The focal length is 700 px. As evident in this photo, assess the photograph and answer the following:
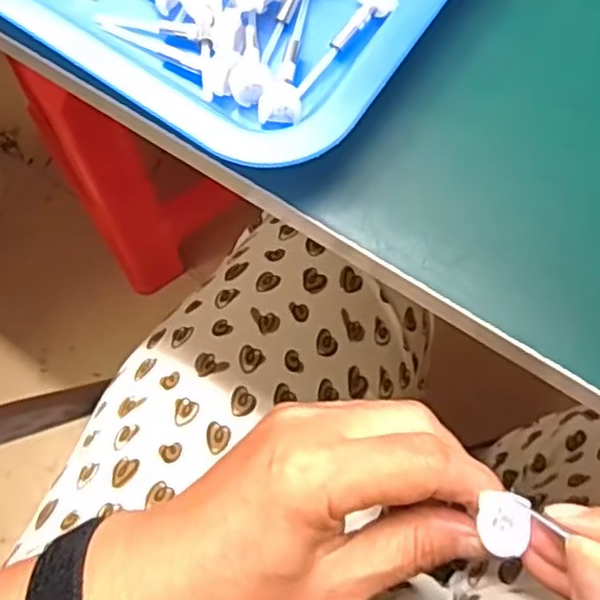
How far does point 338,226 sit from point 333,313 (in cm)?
24.0

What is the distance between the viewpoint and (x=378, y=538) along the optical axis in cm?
25.9

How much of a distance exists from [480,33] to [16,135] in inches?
38.91

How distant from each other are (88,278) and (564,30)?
33.70 inches

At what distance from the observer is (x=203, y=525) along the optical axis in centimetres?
24.9

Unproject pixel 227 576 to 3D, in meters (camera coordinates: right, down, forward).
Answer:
(-0.023, 0.084, 0.242)

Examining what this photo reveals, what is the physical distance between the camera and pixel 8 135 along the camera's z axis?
1092mm

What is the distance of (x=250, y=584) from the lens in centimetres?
24.1

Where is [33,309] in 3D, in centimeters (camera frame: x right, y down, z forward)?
(-39.2, 0.7, 103.6)

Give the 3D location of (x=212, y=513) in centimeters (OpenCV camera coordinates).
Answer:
(-3.0, 6.8, 25.1)

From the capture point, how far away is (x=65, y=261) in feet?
3.40

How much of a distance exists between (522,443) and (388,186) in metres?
0.42

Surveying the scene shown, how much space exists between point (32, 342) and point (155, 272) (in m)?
0.23

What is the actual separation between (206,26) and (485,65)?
115mm

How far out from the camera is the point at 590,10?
0.28 m

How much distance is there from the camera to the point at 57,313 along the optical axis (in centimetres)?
102.4

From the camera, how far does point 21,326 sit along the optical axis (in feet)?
3.38

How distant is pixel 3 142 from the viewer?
3.585ft
